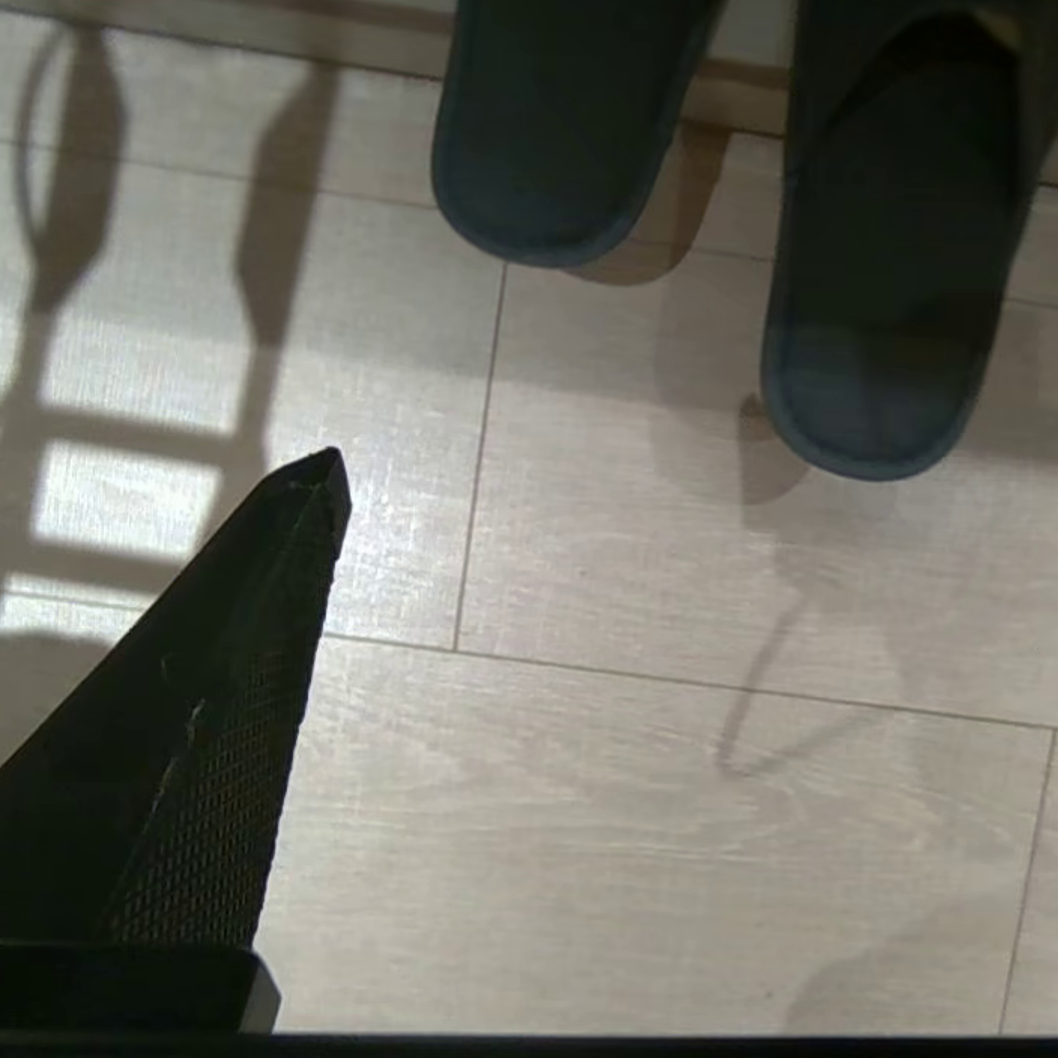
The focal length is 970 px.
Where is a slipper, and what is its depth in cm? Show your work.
Location: (576, 45)
Edges: (444, 89), (673, 128)
Apparent span = sqrt((673 - 444)**2 + (128 - 89)**2) = 232 px
Actual span ~ 8.0 cm
Depth = focal length * actual span / apparent span = 970 * 8.0 / 232 = 33.4 cm
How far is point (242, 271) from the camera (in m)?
0.429
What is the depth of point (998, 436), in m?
0.452
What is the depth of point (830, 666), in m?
0.455
